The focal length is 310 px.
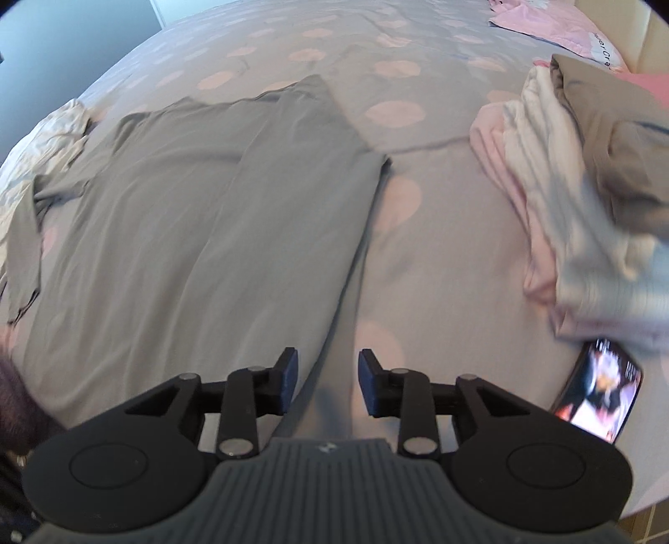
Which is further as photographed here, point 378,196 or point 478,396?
point 378,196

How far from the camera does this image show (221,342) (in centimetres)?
23.0

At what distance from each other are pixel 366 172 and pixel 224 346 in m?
0.202

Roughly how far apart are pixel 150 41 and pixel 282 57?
1.099 meters

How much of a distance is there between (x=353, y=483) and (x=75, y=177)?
2.074ft

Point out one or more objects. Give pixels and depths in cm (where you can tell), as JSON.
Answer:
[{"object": "dotted bed sheet", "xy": [376, 63], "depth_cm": 41.6}, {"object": "lit phone", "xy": [598, 389]}, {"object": "light grey long-sleeved garment", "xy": [188, 209], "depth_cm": 30.3}]

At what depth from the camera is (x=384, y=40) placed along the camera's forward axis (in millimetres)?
471

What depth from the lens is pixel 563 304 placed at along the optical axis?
0.171m

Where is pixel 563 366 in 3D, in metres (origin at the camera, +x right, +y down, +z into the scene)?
(0.179, 0.065, 0.186)

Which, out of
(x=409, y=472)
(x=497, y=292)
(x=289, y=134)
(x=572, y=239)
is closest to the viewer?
(x=409, y=472)

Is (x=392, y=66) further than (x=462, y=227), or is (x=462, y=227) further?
(x=392, y=66)

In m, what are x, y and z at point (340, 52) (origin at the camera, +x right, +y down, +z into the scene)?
(0.017, -0.414, 0.455)

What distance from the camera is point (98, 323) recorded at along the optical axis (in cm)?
25.8

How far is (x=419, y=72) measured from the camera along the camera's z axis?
39.0cm

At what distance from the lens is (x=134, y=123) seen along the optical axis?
42.0 cm

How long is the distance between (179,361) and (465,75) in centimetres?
53.3

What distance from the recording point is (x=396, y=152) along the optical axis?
0.300 metres

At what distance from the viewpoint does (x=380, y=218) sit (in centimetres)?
26.3
